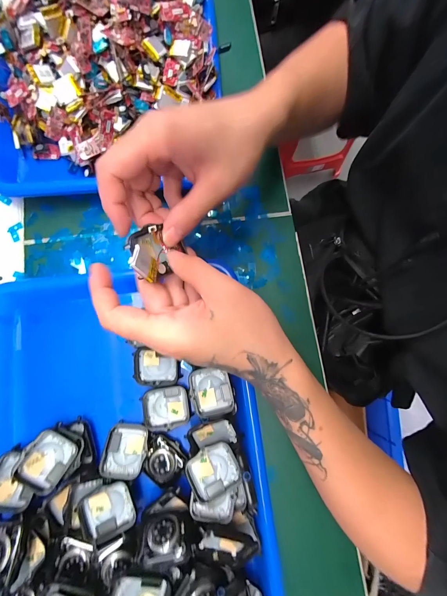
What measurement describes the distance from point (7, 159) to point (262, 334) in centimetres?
33.1

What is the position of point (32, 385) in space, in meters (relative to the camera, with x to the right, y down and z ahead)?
(-0.185, 0.085, 0.260)

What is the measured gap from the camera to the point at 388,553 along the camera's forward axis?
0.670 ft

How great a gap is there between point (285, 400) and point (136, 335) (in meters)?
0.110

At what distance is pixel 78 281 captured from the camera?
10.40 inches

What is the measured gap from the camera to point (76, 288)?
0.871ft

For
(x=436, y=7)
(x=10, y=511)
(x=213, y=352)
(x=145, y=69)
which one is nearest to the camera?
(x=213, y=352)

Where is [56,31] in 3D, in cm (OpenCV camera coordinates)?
(-16.0, -25.5, 25.7)

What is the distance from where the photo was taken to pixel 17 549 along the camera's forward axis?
0.210m

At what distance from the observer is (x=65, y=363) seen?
0.269 m

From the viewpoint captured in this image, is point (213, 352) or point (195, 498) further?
point (195, 498)

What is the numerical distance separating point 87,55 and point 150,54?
0.060m

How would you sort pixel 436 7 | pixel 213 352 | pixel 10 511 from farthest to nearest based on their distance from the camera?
pixel 10 511 > pixel 436 7 > pixel 213 352

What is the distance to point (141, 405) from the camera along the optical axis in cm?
26.4

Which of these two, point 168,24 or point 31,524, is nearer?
point 31,524

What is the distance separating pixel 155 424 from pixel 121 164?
223mm

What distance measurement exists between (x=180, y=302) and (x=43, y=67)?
0.282 meters

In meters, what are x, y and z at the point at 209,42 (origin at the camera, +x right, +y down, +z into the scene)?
(-0.015, -0.279, 0.292)

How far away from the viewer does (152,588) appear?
205 mm

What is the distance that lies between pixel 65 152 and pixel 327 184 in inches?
15.73

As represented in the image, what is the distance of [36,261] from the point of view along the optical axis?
0.289 meters

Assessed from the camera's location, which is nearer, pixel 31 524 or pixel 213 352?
pixel 213 352

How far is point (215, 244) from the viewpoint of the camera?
299 millimetres
